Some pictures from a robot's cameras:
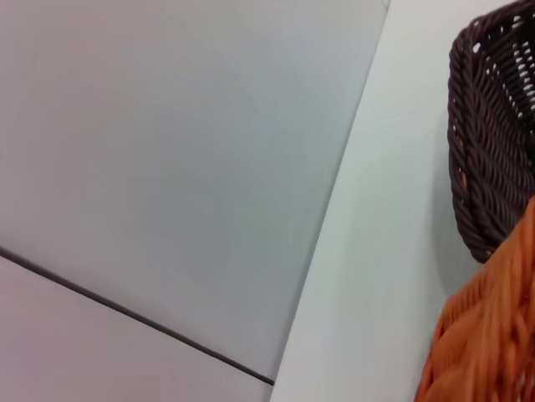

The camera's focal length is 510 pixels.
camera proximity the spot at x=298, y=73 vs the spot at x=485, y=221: The spot at x=485, y=221.
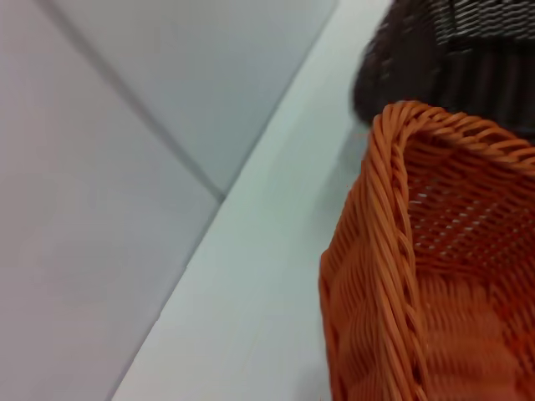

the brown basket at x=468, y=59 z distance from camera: 484 millimetres.
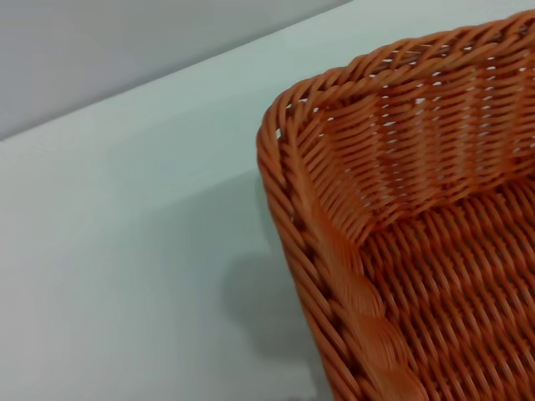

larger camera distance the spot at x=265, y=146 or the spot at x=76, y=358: The spot at x=76, y=358.
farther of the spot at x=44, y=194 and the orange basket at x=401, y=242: The spot at x=44, y=194.
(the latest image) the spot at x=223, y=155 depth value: 326 millimetres.
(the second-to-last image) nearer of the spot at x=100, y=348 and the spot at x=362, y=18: The spot at x=100, y=348.
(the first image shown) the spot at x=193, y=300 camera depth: 337 millimetres.
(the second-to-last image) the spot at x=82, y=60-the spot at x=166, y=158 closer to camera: The spot at x=82, y=60.
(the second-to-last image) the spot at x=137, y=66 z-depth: 417 millimetres.
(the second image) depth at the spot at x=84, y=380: 456 millimetres.
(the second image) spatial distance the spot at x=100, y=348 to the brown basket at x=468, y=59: 432 millimetres.
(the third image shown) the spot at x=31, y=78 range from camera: 337 millimetres.
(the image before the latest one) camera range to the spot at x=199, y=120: 489 millimetres.
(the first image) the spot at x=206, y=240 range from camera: 347 millimetres.
